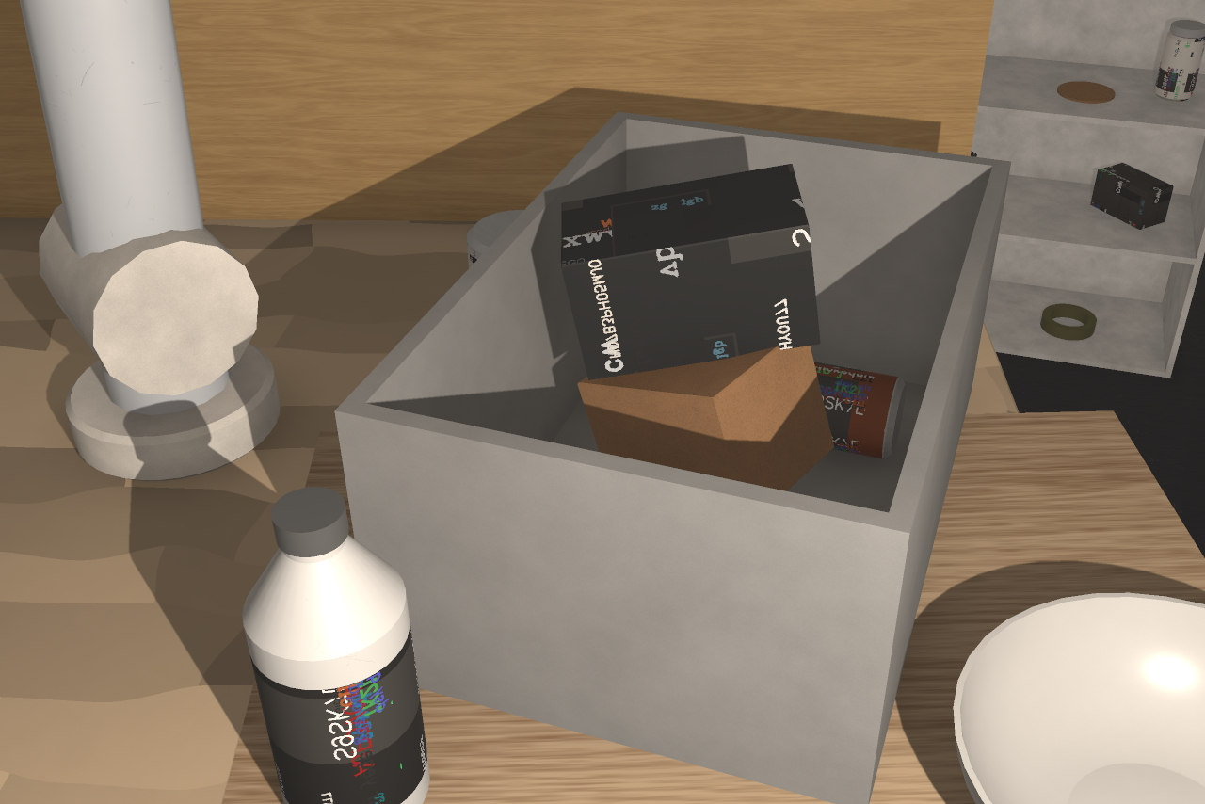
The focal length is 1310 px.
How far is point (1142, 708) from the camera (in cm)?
64.6
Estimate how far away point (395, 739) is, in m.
0.582
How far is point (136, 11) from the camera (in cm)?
71.0
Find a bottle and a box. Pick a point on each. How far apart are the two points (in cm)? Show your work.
Bottle: pixel (335, 662), depth ≈ 53.9 cm
Box: pixel (690, 272), depth ≈ 69.2 cm
Offset in the image plane ≈ 23.5 cm
Depth offset = 69.2 - 53.9 = 15.3 cm
Total distance = √(offset in the image plane² + depth offset²) = √(23.5² + 15.3²) = 28.0 cm
